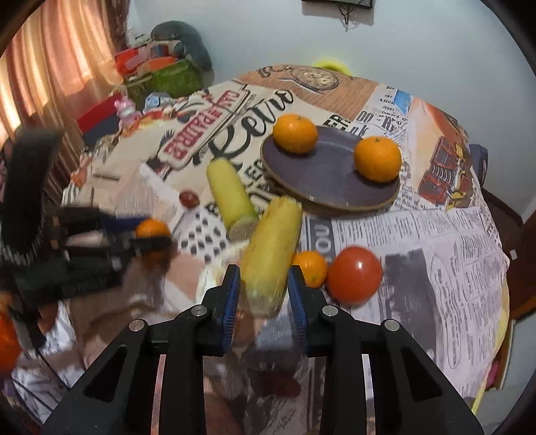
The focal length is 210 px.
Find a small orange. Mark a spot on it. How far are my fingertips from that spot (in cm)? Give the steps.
Where the fingertips would meet: at (263, 278), depth ≈ 12.9 cm
Small orange: at (310, 268), depth ≈ 15.6 cm
Ahead = object depth − fingertip depth = 15.6 − 12.9 = 2.7 cm
Right of the fingertips ≈ 3.7 cm
Down from the fingertips ≈ 0.0 cm
Total distance = √(ahead² + right² + down²) = √(2.7² + 3.7² + 0.0²) = 4.6 cm
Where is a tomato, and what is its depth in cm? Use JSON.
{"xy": [354, 274], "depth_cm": 14.1}
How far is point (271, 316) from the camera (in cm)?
15.3
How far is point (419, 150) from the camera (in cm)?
28.8
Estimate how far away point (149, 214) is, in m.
0.234
